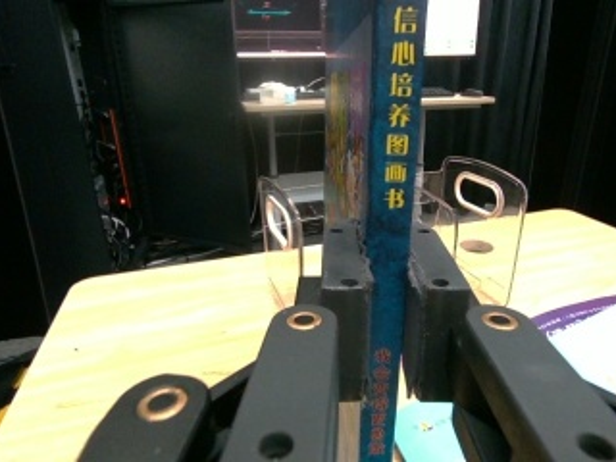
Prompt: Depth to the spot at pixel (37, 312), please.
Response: about 131 centimetres

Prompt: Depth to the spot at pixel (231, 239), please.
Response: about 193 centimetres

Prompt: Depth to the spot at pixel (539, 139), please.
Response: about 144 centimetres

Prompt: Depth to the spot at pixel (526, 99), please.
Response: about 240 centimetres

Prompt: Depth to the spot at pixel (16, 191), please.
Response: about 118 centimetres

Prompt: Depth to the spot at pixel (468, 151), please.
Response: about 242 centimetres

